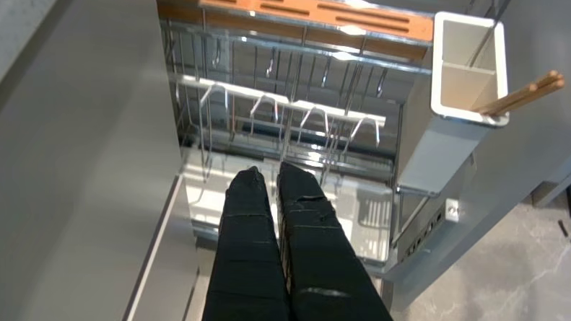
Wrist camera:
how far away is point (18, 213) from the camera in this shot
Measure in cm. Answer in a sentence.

The depth of point (18, 213) is 23.8 cm.

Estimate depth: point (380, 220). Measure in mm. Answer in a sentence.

The depth of point (380, 220) is 857 mm.

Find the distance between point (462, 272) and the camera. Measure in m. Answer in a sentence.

The range from the camera to point (462, 272) is 0.962 m.

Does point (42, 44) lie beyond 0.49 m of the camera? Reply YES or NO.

NO

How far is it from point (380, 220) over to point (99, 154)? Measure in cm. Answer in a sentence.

The distance of point (380, 220) from point (99, 154) is about 61.2 cm.

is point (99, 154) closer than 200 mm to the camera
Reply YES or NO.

NO

